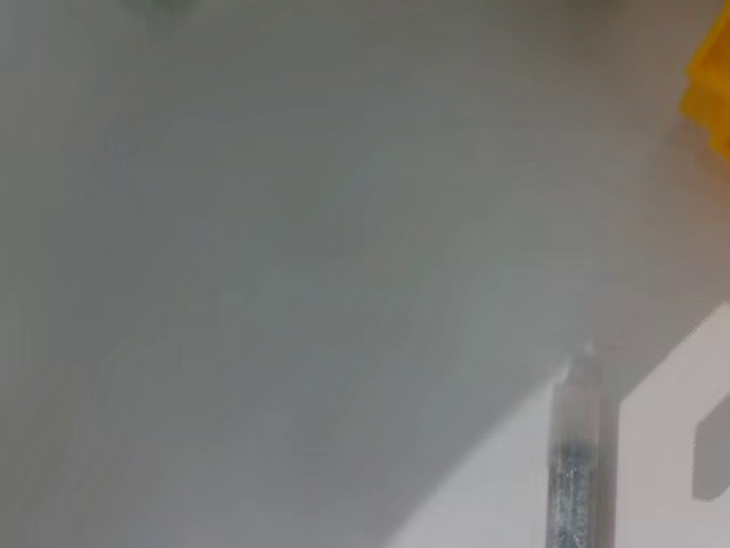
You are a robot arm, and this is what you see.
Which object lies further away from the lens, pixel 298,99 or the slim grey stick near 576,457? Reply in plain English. Pixel 298,99 is the more distant one.
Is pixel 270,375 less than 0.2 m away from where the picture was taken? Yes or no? No.
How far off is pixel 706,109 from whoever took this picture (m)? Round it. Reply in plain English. Its depth is about 0.21 m.
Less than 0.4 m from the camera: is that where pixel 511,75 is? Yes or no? Yes.
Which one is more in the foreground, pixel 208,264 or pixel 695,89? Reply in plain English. Pixel 695,89 is in front.
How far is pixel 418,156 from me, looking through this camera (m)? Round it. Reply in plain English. Close to 0.25 m.
